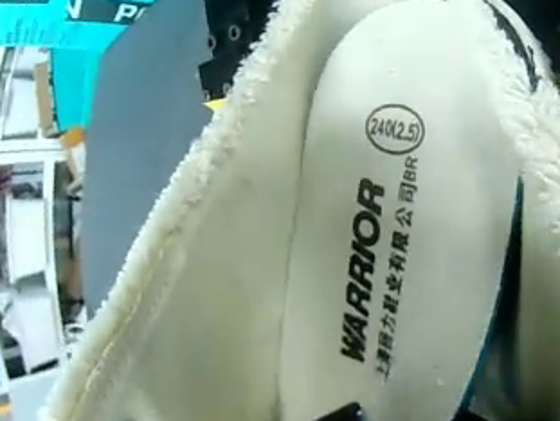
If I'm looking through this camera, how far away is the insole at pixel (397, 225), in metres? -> 0.087m
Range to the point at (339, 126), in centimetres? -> 9.8cm
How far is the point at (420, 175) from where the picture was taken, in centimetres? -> 8.2cm
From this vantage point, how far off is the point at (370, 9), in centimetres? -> 8.8cm
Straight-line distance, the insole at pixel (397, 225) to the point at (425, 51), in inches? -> 1.7in
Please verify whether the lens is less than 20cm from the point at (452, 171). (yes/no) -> yes
